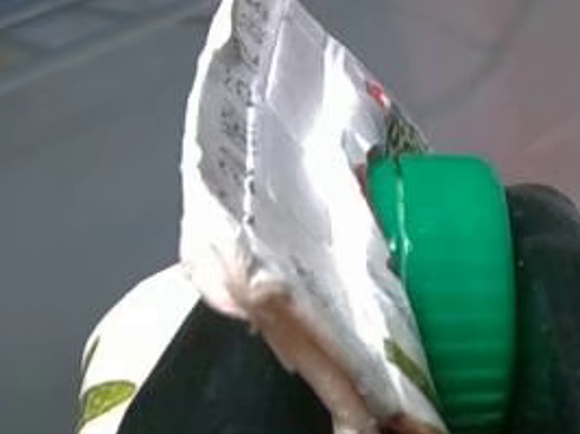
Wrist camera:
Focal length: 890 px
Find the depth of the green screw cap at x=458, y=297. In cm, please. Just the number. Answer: 7
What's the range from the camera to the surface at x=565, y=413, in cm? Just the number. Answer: 6
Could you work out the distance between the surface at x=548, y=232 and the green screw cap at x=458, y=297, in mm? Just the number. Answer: 10
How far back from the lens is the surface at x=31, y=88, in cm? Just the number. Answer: 28
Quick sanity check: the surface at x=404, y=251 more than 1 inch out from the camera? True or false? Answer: True.
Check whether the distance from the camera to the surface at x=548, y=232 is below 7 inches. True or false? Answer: True.
